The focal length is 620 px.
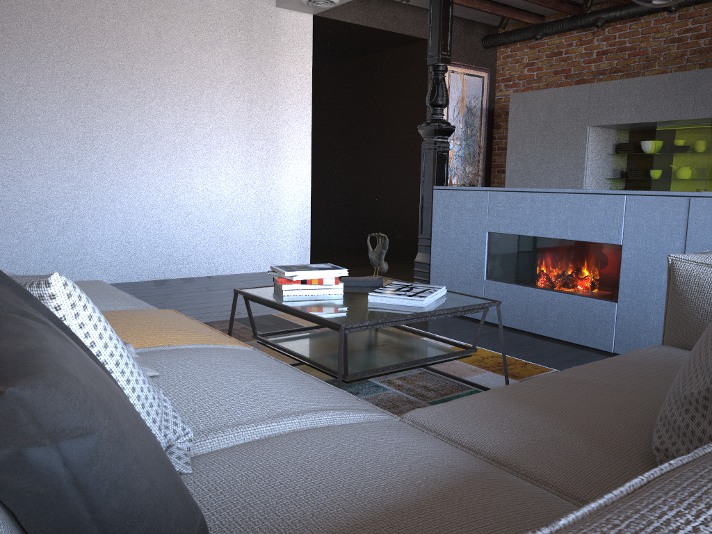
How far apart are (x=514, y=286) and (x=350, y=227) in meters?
4.64

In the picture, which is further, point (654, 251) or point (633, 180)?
point (633, 180)

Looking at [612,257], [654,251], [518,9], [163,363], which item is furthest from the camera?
[518,9]

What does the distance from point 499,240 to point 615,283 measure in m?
0.78

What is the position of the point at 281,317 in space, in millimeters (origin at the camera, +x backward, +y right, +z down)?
(-3852, -463, 290)

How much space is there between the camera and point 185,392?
124 centimetres

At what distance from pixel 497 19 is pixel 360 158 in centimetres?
227

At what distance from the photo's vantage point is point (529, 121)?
245 inches

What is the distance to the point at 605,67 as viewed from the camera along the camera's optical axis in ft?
20.6

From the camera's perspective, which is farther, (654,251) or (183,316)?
(654,251)

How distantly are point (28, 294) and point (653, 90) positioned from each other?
18.2 feet

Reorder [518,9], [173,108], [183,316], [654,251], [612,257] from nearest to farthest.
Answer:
[183,316] < [654,251] < [612,257] < [173,108] < [518,9]

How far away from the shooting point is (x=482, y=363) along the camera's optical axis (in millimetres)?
2936

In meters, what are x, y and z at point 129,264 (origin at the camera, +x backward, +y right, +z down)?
(-5.09, -1.87, -0.05)

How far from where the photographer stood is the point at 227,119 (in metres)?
5.44

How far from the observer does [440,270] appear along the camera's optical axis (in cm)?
413

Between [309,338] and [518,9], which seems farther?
[518,9]

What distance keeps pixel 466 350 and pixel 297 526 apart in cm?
166

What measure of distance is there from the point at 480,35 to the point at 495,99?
75 cm

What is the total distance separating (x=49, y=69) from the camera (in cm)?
456

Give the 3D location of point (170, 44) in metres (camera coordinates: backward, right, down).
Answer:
(-5.06, -1.52, -1.86)

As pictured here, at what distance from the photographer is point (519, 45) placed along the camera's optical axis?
712 cm

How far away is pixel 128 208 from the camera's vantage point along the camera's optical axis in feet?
16.5
